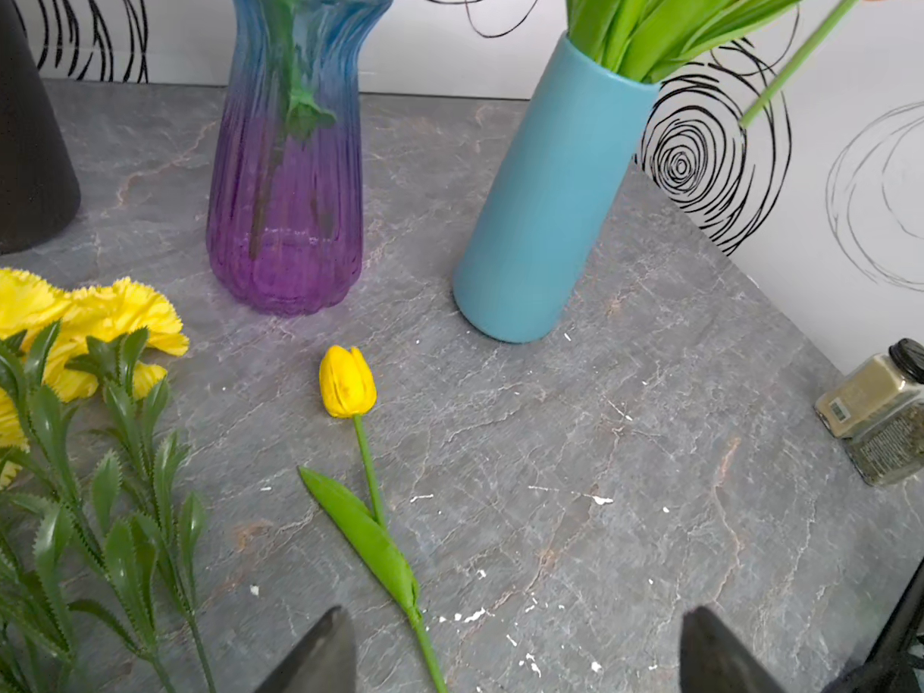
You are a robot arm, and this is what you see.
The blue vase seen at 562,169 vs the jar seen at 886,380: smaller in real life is the jar.
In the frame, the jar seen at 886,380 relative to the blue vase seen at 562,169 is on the right.
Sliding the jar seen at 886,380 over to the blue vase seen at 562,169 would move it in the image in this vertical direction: up.
